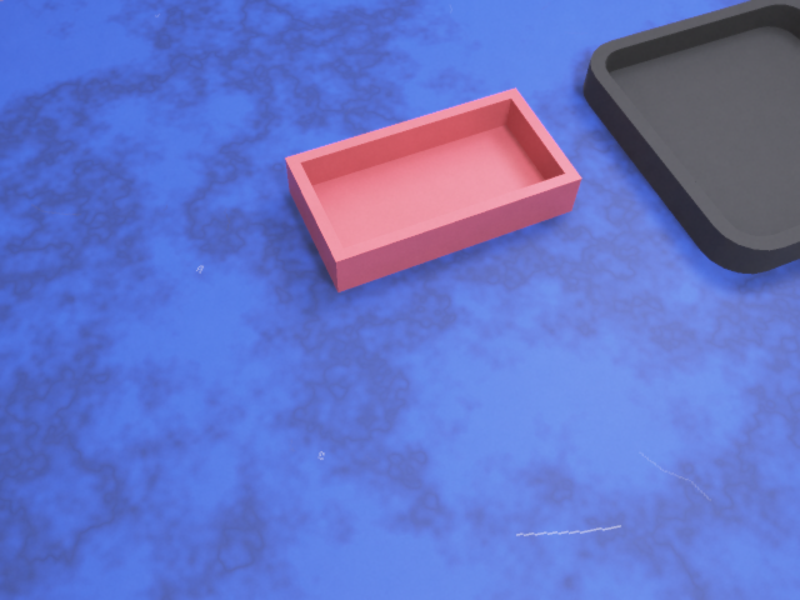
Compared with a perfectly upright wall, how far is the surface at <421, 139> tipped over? 0°
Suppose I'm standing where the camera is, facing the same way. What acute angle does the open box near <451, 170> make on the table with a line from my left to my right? 24°
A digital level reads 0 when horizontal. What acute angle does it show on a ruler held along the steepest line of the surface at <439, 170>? 0°
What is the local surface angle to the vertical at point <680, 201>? 0°
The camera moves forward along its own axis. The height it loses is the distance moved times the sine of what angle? 57°
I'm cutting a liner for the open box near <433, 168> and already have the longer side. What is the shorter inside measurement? 46 mm
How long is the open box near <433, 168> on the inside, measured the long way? 95 mm
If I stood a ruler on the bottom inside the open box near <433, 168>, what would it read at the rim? 16 mm
